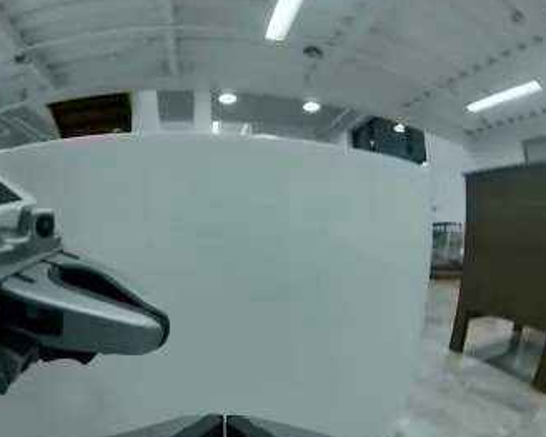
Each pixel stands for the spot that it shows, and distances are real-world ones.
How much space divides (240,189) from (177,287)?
157 mm

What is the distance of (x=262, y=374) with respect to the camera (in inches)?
13.12

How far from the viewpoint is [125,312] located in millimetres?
134

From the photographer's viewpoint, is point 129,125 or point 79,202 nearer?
point 79,202

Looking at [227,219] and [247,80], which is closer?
[227,219]

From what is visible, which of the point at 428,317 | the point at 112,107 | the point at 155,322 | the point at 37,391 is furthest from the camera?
the point at 112,107

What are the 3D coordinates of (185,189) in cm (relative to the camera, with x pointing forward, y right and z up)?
(32.2, -11.1, 4.1)

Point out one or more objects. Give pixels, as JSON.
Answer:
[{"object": "brown cabinet", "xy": [531, 267]}]

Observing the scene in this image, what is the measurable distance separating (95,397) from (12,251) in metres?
0.29

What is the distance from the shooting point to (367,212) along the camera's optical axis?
414mm

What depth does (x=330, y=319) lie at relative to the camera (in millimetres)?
378

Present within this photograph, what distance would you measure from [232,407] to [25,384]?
0.34 meters

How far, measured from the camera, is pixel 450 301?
6.980 ft

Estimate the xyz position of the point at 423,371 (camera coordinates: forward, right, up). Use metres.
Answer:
(0.772, 0.586, -0.515)

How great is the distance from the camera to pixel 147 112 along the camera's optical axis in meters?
3.86

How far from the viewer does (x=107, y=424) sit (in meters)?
0.24

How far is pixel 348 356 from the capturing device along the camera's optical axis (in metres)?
0.39

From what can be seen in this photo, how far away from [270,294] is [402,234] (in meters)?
0.26
